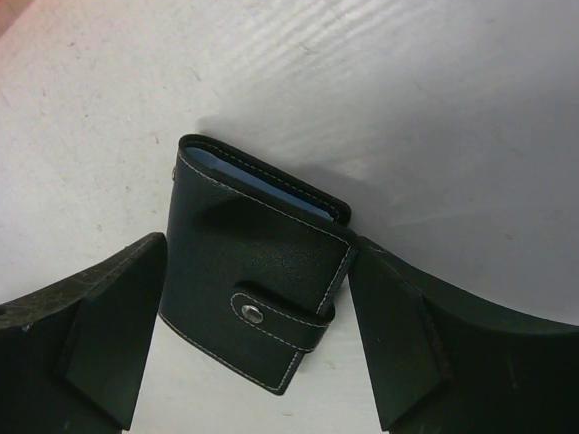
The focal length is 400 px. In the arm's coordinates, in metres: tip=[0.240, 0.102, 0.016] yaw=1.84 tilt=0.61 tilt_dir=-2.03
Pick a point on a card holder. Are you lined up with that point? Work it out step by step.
Card holder: pixel (261, 244)
Spot straight below the gripper: (257, 242)
Gap right in the image ≈ 0.004 m
Gap up in the image ≈ 0.002 m
Image right, in the arm's axes = (cos(yaw), sin(yaw)) = (cos(1.84), sin(1.84)) = (-0.266, 0.964)
Image up, in the arm's axes = (-sin(yaw), cos(yaw)) = (-0.964, -0.266)
Move = gap right × image right + gap up × image up = 0.004 × (-0.266, 0.964) + 0.002 × (-0.964, -0.266) = (-0.003, 0.003) m
Target = tip + move = (0.240, 0.102) + (-0.003, 0.003) = (0.237, 0.105) m
Distance to move = √((-0.003)² + 0.003²) = 0.004 m
Lined up (within 0.02 m)? 0.004 < 0.02, so yes
